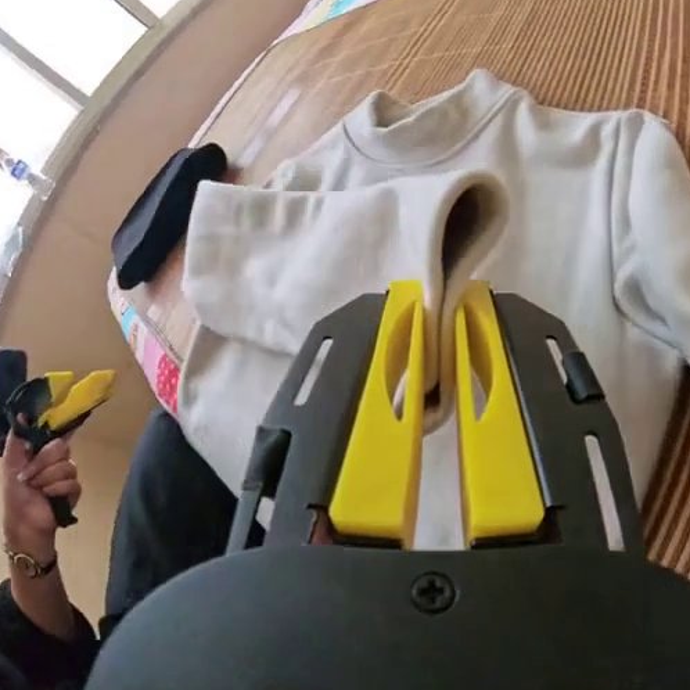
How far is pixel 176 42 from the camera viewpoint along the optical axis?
4.861ft

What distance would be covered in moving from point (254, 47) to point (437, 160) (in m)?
1.924

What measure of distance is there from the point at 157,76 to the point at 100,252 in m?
0.881

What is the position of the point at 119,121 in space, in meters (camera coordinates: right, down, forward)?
(-1.128, -0.988, 1.515)

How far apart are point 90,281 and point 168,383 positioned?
4.757ft

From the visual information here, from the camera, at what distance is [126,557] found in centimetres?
56.3

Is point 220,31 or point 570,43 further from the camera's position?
point 220,31

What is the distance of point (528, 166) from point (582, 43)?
24.7cm

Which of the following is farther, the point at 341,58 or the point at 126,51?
the point at 126,51

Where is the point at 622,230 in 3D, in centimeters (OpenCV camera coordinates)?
(21.0, -8.4, 23.4)

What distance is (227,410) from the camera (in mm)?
508

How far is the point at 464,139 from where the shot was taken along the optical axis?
37.2cm

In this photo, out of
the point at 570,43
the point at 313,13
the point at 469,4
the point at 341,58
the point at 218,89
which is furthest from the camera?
the point at 218,89

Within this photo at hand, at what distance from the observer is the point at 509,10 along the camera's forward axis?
442 mm

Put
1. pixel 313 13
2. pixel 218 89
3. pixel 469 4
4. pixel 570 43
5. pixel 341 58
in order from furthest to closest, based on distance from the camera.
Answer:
1. pixel 218 89
2. pixel 313 13
3. pixel 341 58
4. pixel 469 4
5. pixel 570 43

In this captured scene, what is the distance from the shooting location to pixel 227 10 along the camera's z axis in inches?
59.42

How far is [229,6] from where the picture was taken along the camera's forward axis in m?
1.504

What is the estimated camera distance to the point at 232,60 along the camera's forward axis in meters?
1.633

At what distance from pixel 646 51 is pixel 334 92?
23.05 inches

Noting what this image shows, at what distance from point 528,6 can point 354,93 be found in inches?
13.82

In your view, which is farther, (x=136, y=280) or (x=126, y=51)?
(x=126, y=51)

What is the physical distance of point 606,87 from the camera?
0.977 feet

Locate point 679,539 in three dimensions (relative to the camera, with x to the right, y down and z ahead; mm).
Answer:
(202, 136, 171)
